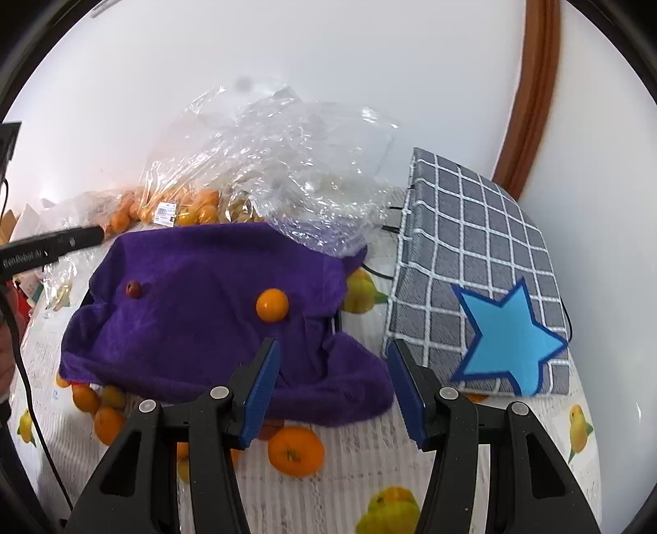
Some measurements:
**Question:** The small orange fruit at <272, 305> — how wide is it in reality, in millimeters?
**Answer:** approx. 33 mm

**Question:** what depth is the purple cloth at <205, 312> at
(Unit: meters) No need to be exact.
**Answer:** approx. 0.25 m

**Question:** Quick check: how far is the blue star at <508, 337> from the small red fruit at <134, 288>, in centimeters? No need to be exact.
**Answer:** approx. 44 cm

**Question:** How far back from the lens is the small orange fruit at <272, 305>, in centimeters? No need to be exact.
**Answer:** approx. 23 cm

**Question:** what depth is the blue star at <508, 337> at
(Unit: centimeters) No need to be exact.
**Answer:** approx. 22 cm

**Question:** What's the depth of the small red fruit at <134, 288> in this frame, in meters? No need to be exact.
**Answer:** approx. 0.24 m

